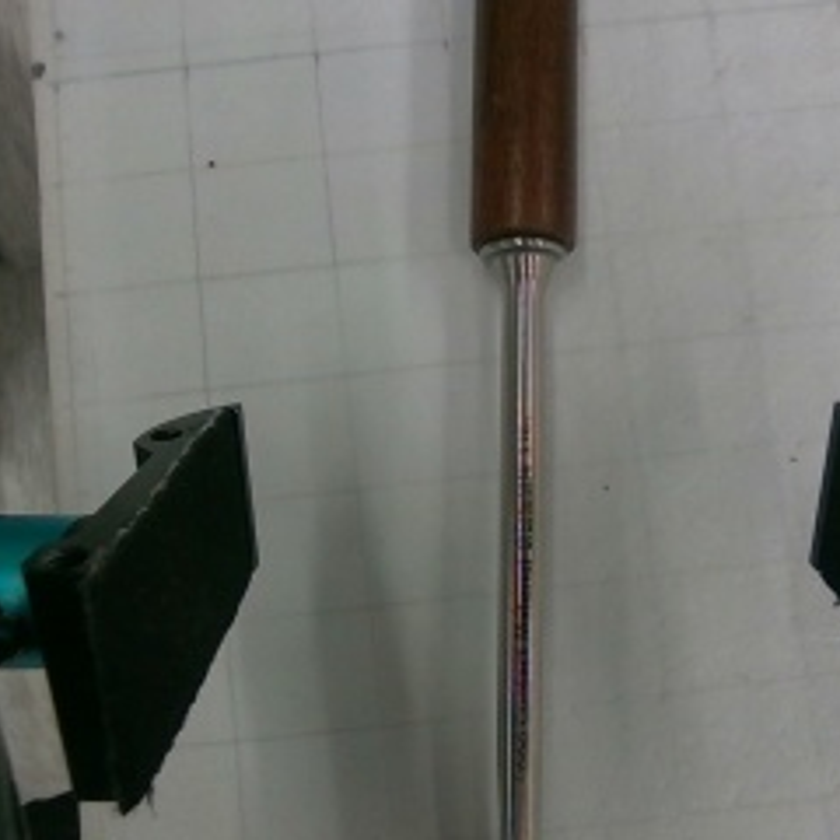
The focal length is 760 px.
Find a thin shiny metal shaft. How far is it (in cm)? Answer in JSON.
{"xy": [519, 257], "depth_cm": 12.5}
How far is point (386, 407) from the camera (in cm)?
12.9
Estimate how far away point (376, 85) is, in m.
0.135
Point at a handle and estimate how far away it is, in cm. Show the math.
Location: (523, 173)
Endpoints: (477, 126), (572, 126)
Size in the image = 572 - 477 = 95 px
Actual size ≈ 1.6 cm
Distance from the camera = focal length · actual size / size in the image = 760 · 1.6 / 95 = 12.8 cm
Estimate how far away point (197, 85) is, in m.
0.135
